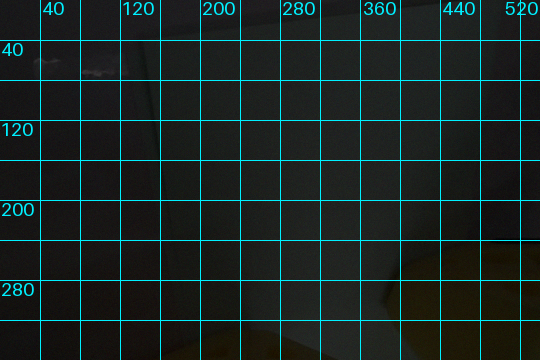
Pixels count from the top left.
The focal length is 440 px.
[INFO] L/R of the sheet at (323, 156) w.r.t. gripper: right
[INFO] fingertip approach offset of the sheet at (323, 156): 0.6 inches
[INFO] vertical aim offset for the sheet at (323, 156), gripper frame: up: 1.5 inches
